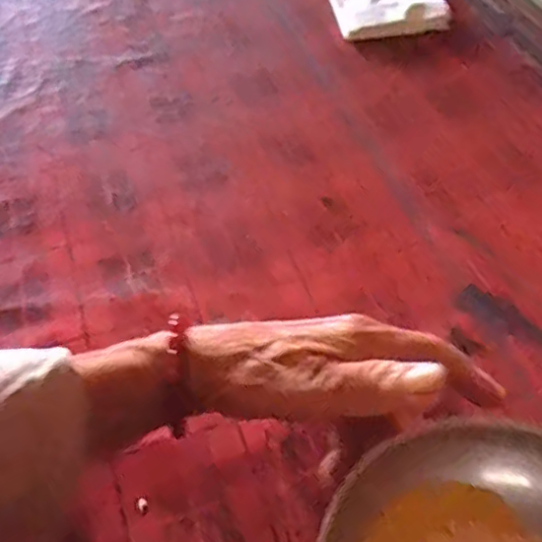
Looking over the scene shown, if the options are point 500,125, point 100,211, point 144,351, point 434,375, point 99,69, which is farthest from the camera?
point 99,69

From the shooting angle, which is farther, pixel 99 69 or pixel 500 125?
pixel 99 69

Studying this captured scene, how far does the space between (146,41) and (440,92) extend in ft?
0.86

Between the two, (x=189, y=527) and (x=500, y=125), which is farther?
(x=500, y=125)

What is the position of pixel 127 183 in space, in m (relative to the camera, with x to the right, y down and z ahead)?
(-0.107, -0.065, 0.457)

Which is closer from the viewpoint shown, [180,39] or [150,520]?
[150,520]

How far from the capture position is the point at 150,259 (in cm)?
41.8

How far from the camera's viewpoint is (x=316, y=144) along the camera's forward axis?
1.572 ft

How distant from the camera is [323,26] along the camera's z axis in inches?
22.20

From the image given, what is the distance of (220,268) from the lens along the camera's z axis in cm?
41.3

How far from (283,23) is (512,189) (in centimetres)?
26.1

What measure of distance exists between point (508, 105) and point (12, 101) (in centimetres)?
40.4

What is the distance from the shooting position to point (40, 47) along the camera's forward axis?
0.56m

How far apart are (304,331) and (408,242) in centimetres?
16.1

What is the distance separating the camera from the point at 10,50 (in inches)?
21.97

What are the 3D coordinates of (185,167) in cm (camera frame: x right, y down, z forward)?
(-6.4, -7.8, 46.6)

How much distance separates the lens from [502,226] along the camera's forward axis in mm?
430

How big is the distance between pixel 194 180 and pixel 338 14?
23.6 centimetres

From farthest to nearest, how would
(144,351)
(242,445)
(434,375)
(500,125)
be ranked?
1. (500,125)
2. (242,445)
3. (144,351)
4. (434,375)

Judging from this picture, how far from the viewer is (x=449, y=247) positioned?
16.41 inches

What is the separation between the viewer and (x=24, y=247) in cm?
41.8

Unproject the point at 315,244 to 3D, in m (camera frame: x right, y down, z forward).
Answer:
(0.029, -0.018, 0.422)

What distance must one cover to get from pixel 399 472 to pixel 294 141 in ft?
0.89
